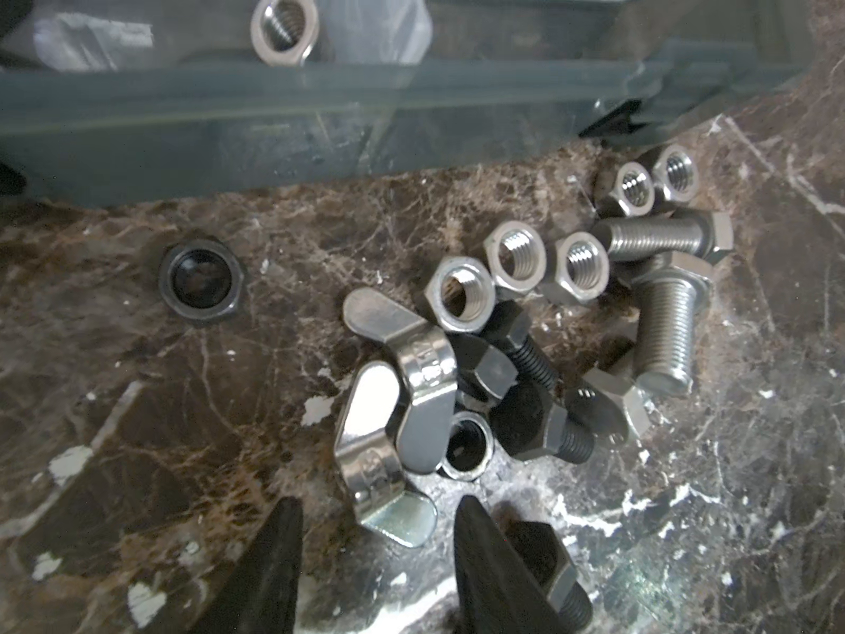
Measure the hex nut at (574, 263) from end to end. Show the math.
Physical span: about 2.4 cm
Opposite edges: (574, 233), (574, 304)
Span in the image = 304 - 233 = 71 px
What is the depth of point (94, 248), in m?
0.10
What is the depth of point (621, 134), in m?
0.14
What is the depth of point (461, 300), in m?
0.13
